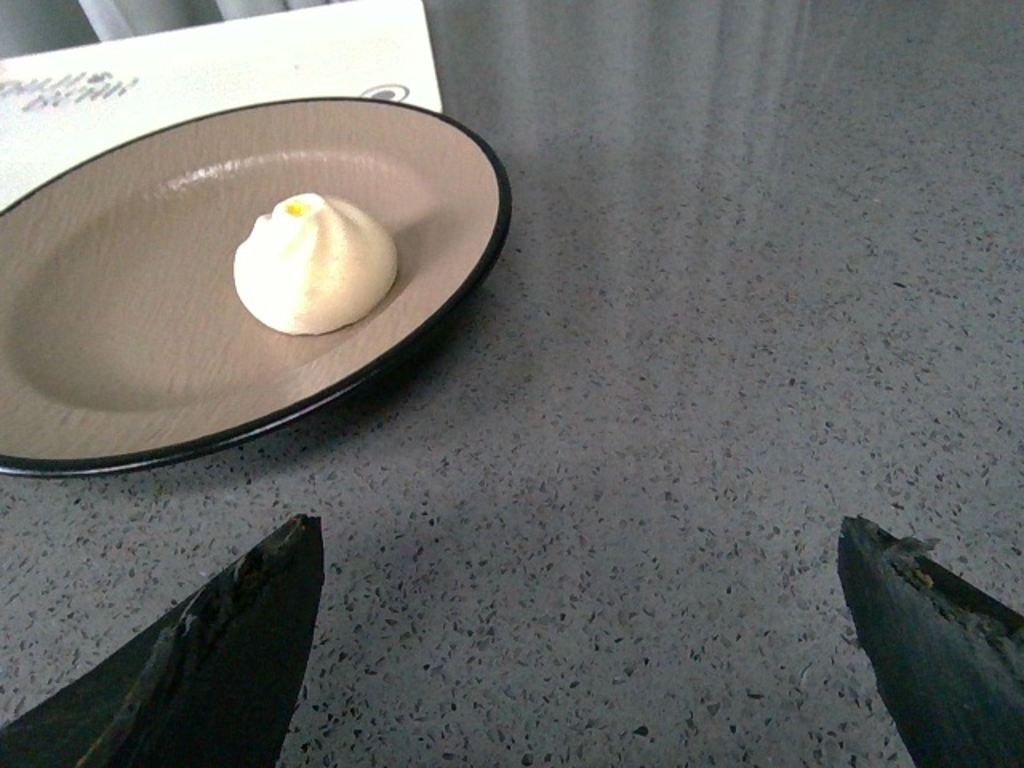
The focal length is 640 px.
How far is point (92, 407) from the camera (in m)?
0.205
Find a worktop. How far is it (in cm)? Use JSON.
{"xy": [720, 320], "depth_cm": 24.9}
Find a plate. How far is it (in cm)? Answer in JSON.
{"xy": [98, 368], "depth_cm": 23.2}
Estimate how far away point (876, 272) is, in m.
0.258
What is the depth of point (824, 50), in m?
0.409
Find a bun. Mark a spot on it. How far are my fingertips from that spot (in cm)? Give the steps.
Where the fingertips would meet: pixel (562, 534), depth ≈ 10.0 cm
Bun: pixel (316, 266), depth ≈ 21.3 cm
Ahead = object depth - fingertip depth = 21.3 - 10.0 = 11.3 cm
Right of the fingertips ≈ -7.4 cm
Down from the fingertips ≈ -6.5 cm
Distance = √(ahead² + right² + down²) = √(11.3² + (-7.4)² + (-6.5)²) = 15.0 cm
